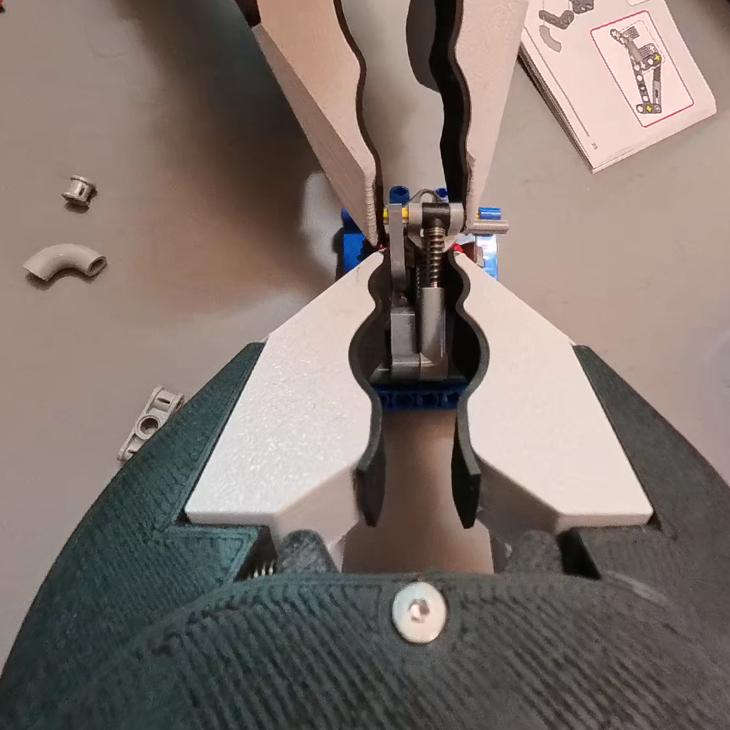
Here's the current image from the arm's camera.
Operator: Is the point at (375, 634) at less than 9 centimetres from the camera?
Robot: yes
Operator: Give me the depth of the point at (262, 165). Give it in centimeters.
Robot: roughly 17.3 centimetres
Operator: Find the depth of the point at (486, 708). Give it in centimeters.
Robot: roughly 4.8 centimetres
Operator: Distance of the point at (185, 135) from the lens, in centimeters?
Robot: roughly 17.0 centimetres
